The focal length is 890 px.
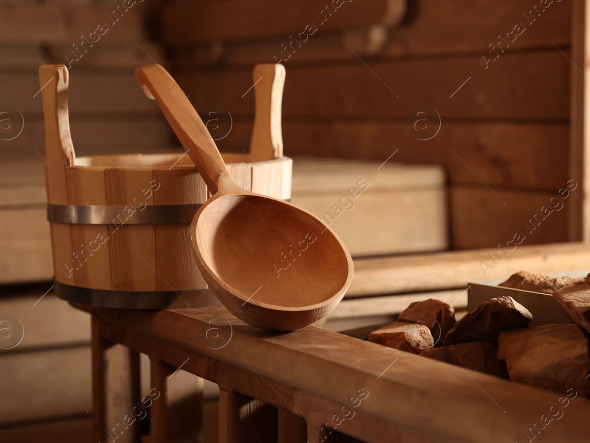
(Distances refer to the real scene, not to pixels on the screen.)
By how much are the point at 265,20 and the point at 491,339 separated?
2.42 m

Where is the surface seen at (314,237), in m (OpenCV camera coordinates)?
(0.03, 0.02, 1.24)

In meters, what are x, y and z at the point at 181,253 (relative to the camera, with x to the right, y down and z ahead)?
(-0.16, 0.05, 1.29)

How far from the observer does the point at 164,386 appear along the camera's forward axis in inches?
54.8

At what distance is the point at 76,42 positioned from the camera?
406cm

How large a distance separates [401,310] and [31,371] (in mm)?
1191

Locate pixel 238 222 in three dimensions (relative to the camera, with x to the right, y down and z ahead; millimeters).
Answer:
(-79, 1, 1247)

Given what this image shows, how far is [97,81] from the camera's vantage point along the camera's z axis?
4199 millimetres

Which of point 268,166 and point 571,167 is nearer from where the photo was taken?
point 268,166

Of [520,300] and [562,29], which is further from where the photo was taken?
[562,29]

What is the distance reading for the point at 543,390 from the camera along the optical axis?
1.00m

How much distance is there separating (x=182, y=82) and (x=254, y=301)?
133 inches

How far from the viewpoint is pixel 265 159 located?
149 centimetres

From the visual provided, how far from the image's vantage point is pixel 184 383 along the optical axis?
4.61ft

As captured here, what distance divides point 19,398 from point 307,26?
5.24 ft

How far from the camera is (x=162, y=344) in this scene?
138cm

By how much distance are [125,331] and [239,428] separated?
352mm

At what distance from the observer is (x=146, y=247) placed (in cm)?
129

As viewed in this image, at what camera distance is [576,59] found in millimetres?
2211

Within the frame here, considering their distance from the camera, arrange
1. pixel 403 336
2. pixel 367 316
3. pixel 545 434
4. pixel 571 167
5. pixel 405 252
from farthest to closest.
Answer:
pixel 405 252 → pixel 571 167 → pixel 367 316 → pixel 403 336 → pixel 545 434

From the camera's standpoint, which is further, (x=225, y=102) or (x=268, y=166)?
(x=225, y=102)

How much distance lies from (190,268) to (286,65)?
225cm

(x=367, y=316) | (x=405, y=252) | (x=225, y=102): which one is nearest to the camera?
(x=367, y=316)
